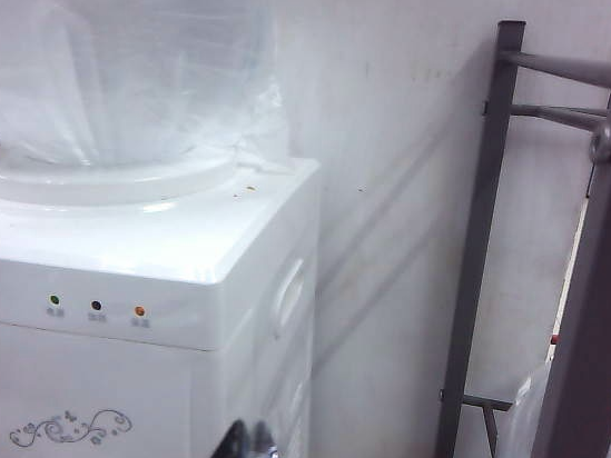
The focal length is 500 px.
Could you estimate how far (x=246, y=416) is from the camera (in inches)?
12.85

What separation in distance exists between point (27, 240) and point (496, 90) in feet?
1.255

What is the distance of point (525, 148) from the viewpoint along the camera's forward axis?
0.467 metres

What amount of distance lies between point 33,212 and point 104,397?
0.400ft

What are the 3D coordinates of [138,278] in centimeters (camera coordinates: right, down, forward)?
(-8.3, 2.5, 25.1)

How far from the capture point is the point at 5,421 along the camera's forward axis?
0.987 feet

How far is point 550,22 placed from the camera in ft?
1.427

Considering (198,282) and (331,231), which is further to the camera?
(331,231)

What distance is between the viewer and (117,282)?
10.00 inches

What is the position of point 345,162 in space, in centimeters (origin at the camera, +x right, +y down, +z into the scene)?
(4.1, -6.8, 52.0)

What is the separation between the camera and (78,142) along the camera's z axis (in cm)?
31.2

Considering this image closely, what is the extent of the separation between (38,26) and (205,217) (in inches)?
5.32

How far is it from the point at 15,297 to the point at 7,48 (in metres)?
0.131

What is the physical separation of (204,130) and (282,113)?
2.87 inches

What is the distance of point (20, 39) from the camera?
10.16 inches

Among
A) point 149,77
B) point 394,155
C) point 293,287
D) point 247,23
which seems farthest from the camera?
point 394,155

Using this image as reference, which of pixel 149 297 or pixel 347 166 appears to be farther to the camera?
pixel 347 166

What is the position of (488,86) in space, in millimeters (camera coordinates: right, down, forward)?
(164, -129, 462)

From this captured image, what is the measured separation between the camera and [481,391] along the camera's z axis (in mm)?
558

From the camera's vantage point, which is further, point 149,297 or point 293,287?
point 293,287

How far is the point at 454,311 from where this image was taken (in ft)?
1.765

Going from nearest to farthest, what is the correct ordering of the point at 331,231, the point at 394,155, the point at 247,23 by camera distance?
the point at 247,23 < the point at 394,155 < the point at 331,231

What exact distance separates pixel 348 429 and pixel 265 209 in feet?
1.327
